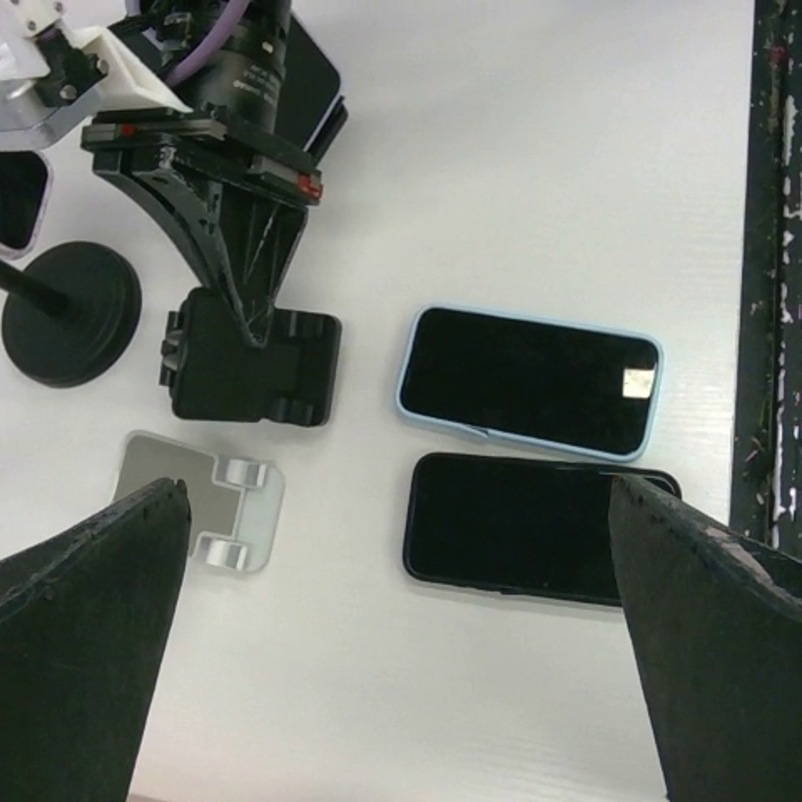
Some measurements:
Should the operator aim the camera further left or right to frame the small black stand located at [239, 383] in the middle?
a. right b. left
b.
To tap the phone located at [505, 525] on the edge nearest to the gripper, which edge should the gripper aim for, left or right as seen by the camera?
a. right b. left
b.
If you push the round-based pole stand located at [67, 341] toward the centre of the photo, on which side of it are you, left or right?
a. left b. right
a.
